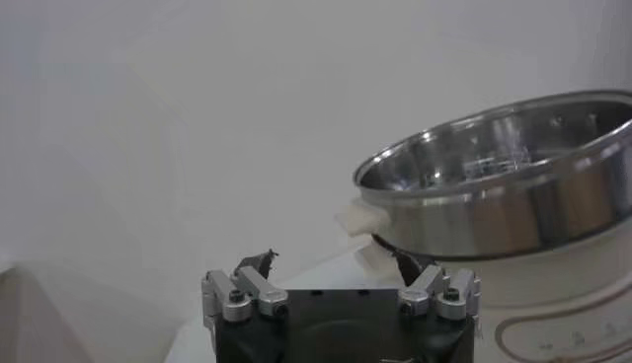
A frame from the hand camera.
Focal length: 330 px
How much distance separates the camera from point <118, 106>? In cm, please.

58.9 centimetres

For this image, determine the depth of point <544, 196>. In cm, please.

24.2 centimetres

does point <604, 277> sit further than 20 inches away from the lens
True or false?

False

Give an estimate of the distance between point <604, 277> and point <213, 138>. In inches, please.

23.4 inches

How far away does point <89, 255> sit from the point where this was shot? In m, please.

0.633 metres

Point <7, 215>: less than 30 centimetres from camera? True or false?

False

